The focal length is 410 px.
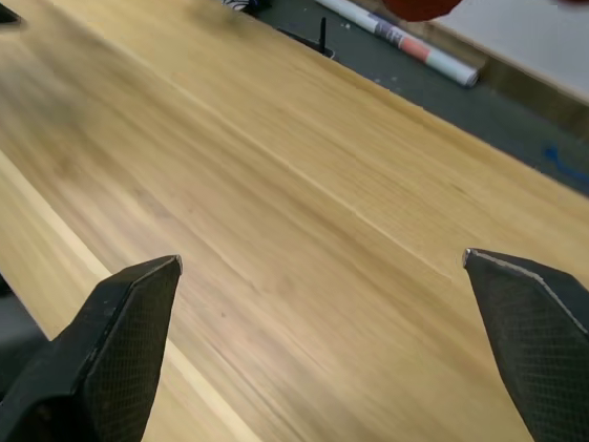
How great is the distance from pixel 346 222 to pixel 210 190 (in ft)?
0.35

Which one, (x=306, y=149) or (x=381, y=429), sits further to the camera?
(x=306, y=149)

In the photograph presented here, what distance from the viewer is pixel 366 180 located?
0.30 metres

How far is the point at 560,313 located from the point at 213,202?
10.33 inches

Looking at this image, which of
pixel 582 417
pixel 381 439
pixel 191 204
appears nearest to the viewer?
pixel 582 417

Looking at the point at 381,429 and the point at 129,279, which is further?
the point at 381,429

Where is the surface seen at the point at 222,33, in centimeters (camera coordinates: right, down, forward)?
(-6.9, -18.0, 39.1)

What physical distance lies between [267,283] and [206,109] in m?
0.17

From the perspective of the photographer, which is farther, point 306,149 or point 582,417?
point 306,149

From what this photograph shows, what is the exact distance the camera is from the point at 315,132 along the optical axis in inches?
12.84

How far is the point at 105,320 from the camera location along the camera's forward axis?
67 mm

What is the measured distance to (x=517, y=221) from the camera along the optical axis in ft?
0.90

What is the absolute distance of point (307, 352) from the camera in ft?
0.82

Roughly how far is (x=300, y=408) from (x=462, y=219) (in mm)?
162

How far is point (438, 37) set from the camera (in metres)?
1.19

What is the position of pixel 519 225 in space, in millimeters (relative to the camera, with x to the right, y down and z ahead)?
(150, 3, 273)

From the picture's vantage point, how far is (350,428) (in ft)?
0.75

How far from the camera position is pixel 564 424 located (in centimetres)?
6.7

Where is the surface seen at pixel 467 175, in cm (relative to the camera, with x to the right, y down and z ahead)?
(12.4, -3.2, 29.4)

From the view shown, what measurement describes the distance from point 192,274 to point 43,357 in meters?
0.22

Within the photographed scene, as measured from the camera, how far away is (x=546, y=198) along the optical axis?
28.0 cm

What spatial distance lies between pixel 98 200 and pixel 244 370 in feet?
0.59

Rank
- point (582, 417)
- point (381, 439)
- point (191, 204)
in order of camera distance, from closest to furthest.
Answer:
point (582, 417) < point (381, 439) < point (191, 204)
